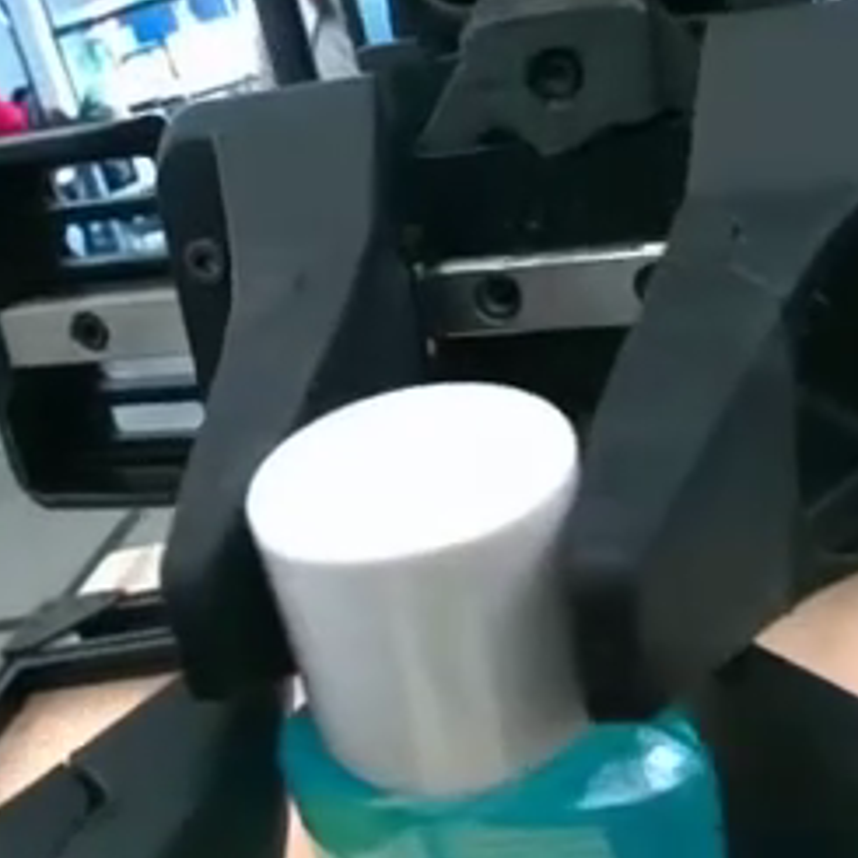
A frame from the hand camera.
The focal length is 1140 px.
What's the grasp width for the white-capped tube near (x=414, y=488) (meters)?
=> 0.018 m, roughly.
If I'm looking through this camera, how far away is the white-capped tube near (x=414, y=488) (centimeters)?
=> About 7.5 cm.
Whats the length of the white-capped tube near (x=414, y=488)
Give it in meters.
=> Approximately 0.029 m.
